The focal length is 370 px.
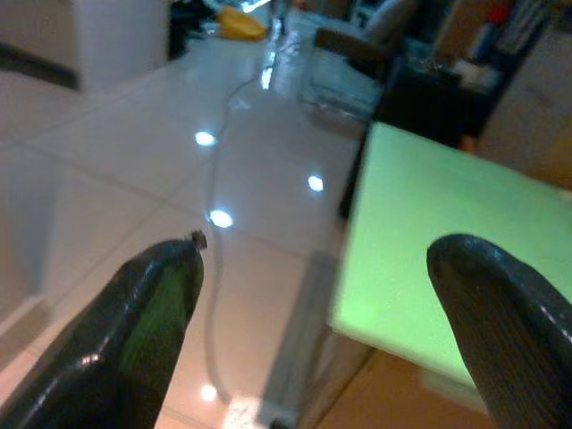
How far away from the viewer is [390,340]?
26.7 cm

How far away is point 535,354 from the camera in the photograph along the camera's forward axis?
2.46 inches

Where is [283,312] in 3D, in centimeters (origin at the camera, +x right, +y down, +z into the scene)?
(-0.9, 24.7, 92.0)

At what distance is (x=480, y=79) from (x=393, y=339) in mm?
977

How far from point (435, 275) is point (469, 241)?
0.01 meters

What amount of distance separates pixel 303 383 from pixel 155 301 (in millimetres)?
829

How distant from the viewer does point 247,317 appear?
0.88 m

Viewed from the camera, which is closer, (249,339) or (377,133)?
(377,133)

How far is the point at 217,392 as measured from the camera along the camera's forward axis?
0.76 m

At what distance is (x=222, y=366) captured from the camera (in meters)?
0.79

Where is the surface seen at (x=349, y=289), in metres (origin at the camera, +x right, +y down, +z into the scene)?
(0.052, 0.062, 0.302)

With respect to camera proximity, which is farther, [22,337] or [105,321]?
[22,337]

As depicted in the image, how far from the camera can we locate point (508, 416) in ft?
0.23

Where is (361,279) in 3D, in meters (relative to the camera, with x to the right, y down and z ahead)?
(0.064, 0.056, 0.314)

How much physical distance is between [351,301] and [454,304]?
0.681 feet

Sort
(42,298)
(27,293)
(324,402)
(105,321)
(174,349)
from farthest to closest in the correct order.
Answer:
1. (42,298)
2. (27,293)
3. (324,402)
4. (174,349)
5. (105,321)

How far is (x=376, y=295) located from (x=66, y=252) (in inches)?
32.97

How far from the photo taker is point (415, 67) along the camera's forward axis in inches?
38.02

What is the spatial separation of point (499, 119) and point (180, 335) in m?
0.94

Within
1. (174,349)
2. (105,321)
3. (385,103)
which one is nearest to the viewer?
(105,321)

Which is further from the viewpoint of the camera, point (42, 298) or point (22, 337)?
point (42, 298)

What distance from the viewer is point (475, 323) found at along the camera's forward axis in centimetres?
8.0

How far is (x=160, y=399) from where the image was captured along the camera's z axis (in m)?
0.08
